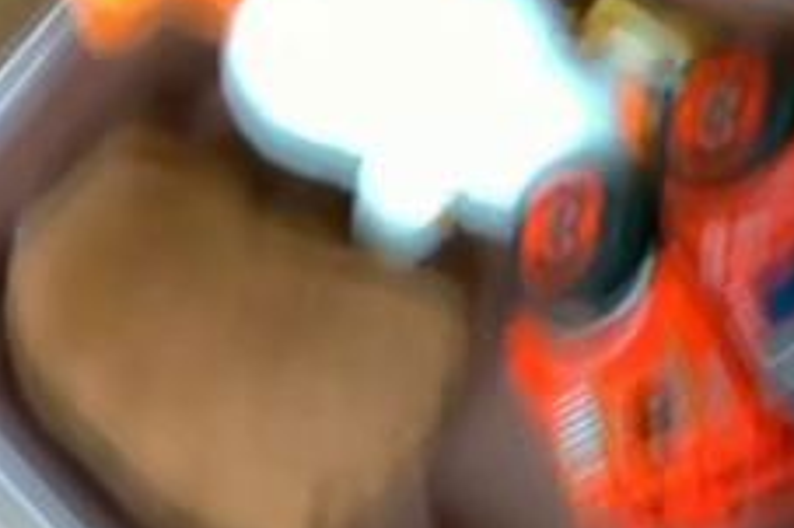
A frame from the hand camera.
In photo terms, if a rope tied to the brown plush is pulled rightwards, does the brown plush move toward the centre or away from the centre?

toward the centre

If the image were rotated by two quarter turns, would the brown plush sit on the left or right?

right

